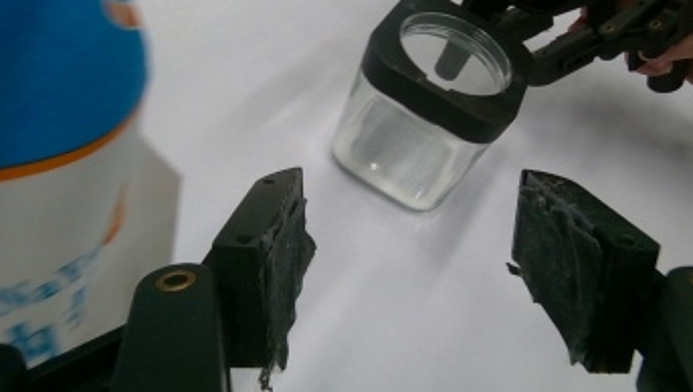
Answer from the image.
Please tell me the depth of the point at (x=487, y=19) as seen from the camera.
22.7 centimeters
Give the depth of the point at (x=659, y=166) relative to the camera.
32.9 centimeters
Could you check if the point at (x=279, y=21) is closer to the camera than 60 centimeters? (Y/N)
Y
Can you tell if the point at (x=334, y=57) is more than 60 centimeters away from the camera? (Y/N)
N
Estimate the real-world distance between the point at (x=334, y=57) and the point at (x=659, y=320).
26.9 centimeters
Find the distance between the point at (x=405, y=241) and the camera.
23.6 centimeters
